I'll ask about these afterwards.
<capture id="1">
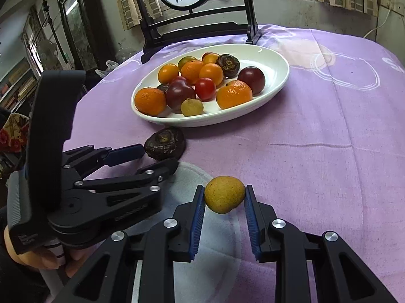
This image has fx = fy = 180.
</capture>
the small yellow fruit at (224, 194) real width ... 2.7 centimeters
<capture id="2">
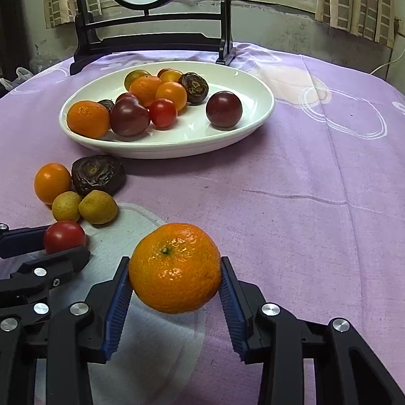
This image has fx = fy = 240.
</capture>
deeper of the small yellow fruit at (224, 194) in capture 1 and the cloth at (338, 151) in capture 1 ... the cloth
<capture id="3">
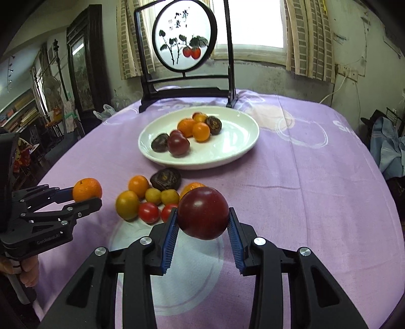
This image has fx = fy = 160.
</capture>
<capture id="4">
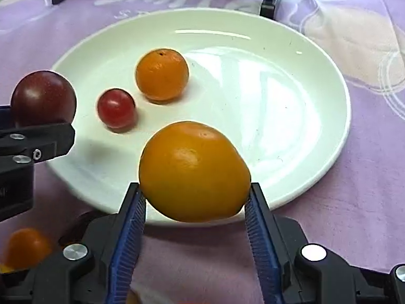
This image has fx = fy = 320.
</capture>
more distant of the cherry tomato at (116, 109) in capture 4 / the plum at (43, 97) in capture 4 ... the cherry tomato
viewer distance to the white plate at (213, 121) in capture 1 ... 18.5 centimeters
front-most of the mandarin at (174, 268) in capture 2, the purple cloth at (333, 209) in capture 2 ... the mandarin
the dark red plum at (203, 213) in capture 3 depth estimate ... 9.5 centimeters
